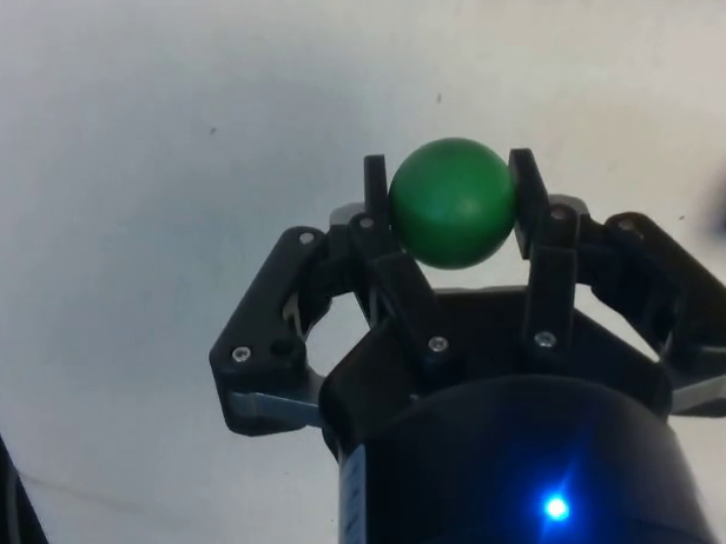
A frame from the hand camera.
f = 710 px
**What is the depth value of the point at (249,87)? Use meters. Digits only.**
0.348

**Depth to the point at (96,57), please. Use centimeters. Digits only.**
33.9

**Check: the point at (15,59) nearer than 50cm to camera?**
yes

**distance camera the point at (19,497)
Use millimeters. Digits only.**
552

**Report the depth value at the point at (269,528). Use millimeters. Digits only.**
582

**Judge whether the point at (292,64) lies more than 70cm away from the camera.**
no

